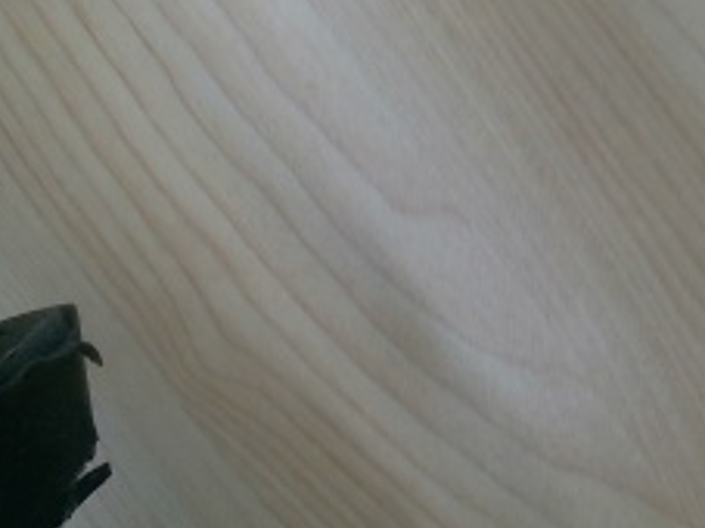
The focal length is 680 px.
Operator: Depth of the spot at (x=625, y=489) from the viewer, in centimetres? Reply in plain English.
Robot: The spot at (x=625, y=489) is at a depth of 18.0 cm.
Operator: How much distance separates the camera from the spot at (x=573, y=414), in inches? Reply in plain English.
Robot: The spot at (x=573, y=414) is at a depth of 7.0 in.
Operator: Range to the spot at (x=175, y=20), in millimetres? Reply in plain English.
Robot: Seen from the camera, the spot at (x=175, y=20) lies at a depth of 166 mm.
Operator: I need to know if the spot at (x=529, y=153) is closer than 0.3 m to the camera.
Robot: Yep
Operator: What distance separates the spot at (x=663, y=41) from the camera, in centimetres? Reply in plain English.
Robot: The distance between the lens and the spot at (x=663, y=41) is 18.3 cm.
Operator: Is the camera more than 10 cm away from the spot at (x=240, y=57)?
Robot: Yep
